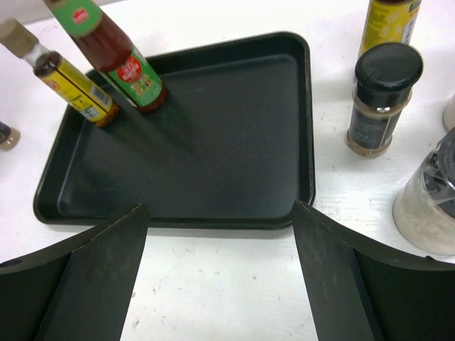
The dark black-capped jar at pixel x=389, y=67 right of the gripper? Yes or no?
Yes
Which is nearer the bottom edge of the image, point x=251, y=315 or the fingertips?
Point x=251, y=315
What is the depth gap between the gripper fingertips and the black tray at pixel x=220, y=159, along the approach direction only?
13.5 cm
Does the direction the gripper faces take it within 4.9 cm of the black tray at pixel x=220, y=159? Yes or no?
No
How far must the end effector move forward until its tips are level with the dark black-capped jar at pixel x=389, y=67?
9.1 cm
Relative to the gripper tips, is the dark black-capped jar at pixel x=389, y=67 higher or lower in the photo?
Higher
